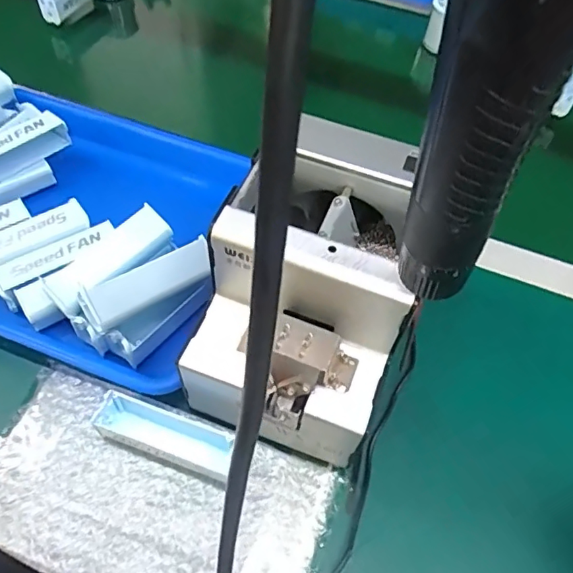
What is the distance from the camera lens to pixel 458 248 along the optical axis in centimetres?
20.7

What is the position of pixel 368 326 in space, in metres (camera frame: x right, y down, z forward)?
(0.052, 0.025, 0.330)

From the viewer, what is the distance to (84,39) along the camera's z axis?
724mm

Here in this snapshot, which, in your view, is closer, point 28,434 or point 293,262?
point 293,262

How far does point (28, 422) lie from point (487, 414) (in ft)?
1.142

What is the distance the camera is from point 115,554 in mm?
325

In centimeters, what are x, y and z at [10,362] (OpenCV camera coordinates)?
(-20.9, 5.8, 39.4)

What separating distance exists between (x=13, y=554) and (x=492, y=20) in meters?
0.378

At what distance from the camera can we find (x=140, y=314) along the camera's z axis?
37.8cm

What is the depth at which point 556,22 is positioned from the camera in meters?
0.125

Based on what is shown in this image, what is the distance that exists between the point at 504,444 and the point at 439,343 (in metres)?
0.091

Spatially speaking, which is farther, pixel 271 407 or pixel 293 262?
pixel 271 407

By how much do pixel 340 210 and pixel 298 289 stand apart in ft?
0.190

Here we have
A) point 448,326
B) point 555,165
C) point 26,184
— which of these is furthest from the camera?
point 555,165

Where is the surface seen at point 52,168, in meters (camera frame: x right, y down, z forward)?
(-0.230, -0.116, 0.510)

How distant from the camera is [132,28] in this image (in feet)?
2.510

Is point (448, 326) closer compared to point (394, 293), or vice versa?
point (394, 293)

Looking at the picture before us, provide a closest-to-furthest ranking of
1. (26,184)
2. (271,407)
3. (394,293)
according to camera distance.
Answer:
(394,293) → (271,407) → (26,184)

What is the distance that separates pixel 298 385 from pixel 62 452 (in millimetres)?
179

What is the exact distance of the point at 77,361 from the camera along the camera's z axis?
0.397 meters

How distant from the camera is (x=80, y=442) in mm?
366

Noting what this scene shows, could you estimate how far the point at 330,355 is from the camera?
306mm

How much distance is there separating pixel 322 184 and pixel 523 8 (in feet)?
0.737
